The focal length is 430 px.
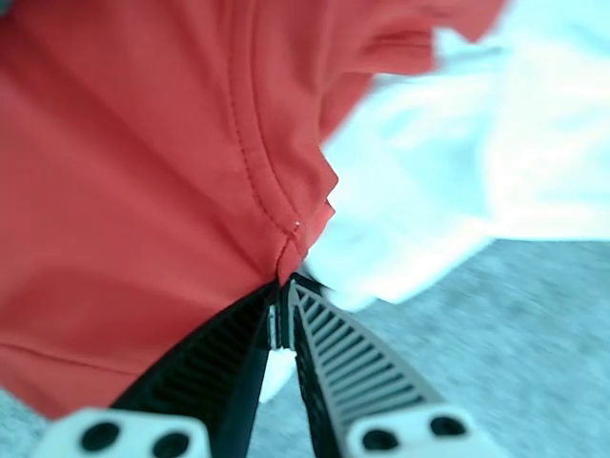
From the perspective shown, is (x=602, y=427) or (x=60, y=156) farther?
(x=602, y=427)

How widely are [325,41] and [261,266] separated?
0.250 feet

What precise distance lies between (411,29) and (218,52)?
2.49 inches

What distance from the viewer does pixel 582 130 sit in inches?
6.35

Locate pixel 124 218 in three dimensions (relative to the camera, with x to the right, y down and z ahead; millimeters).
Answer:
(-59, -2, 146)

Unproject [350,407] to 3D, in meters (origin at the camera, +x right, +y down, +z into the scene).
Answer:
(0.010, 0.033, 0.080)

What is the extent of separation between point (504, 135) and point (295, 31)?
0.083m

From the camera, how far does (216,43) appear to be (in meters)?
0.136

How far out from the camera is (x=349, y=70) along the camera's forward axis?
14.2 cm

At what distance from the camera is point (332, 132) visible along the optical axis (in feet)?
0.494

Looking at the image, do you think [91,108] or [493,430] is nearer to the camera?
[91,108]

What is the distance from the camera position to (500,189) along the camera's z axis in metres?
0.157

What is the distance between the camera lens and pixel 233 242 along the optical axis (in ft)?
0.494

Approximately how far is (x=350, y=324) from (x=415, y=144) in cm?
8.0

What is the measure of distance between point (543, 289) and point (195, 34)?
0.174 meters

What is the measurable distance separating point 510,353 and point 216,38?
18.2 centimetres

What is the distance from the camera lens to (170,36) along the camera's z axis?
0.134m

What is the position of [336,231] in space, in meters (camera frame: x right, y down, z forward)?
(0.014, 0.002, 0.158)

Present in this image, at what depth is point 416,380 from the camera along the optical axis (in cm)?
8.6

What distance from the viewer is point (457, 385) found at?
20.2 cm
